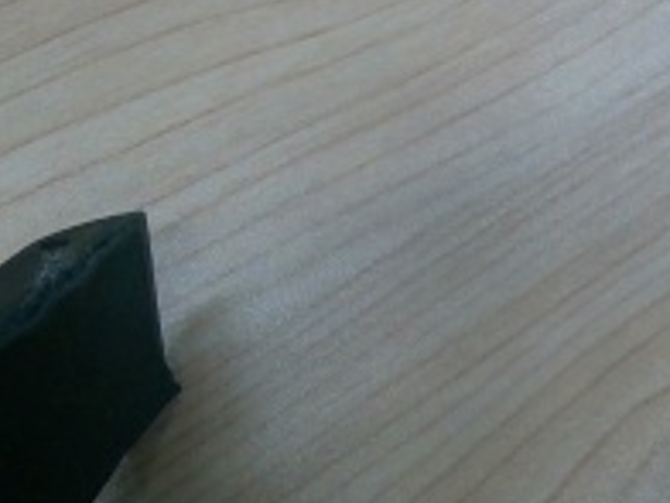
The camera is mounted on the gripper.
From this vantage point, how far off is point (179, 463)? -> That's 10 centimetres.
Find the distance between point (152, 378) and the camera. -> Roughly 9 centimetres.
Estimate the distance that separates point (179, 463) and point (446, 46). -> About 7 centimetres, straight-line.
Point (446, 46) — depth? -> Roughly 12 centimetres.
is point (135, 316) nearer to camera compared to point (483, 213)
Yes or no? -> Yes.
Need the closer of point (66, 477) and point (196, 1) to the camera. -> It's point (66, 477).
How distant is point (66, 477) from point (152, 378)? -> I'd say 2 centimetres.
